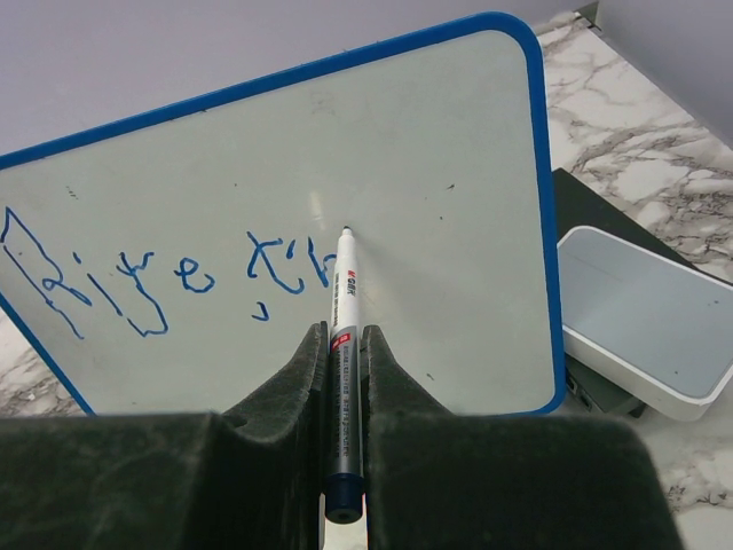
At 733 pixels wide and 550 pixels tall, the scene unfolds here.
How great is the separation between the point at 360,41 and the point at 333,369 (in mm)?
541

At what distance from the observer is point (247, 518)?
0.048 meters

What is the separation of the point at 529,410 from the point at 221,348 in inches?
7.06

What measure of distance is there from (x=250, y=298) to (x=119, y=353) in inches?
3.78

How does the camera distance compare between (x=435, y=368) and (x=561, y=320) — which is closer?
(x=561, y=320)

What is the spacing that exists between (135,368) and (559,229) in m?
0.281

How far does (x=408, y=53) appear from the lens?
6.67 inches

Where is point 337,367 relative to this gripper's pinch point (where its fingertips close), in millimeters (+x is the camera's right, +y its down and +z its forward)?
(-3, 4, -31)

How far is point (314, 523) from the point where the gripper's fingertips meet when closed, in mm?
71

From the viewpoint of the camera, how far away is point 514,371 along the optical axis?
0.243 meters

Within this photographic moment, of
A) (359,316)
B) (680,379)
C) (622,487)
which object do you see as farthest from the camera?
(680,379)

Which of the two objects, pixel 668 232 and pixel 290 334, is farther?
pixel 668 232

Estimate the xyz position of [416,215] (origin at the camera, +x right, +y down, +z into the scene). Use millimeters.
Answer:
(21, -28, 202)

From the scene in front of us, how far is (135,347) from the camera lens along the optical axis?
259 millimetres

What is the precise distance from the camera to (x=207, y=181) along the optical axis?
0.664 ft

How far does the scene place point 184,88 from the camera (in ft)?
1.843

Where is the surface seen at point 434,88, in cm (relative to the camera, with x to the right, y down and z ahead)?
(2.5, -7.4, 17.5)

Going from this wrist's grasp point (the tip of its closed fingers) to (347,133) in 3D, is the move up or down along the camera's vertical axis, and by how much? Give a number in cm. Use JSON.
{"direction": "up", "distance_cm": 8.0}

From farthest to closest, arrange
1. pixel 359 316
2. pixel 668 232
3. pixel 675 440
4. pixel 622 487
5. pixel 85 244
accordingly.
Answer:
pixel 668 232
pixel 675 440
pixel 85 244
pixel 359 316
pixel 622 487

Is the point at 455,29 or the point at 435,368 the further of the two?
the point at 435,368

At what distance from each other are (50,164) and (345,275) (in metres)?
0.152

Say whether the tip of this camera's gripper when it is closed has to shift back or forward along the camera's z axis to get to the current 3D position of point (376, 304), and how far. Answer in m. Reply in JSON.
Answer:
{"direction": "forward", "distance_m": 0.079}

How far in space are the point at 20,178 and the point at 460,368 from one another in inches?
9.40

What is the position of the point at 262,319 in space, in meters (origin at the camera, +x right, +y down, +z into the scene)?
(-0.057, 0.022, 0.240)

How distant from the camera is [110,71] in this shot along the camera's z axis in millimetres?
530

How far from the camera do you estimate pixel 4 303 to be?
251 millimetres

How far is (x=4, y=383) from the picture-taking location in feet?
1.390
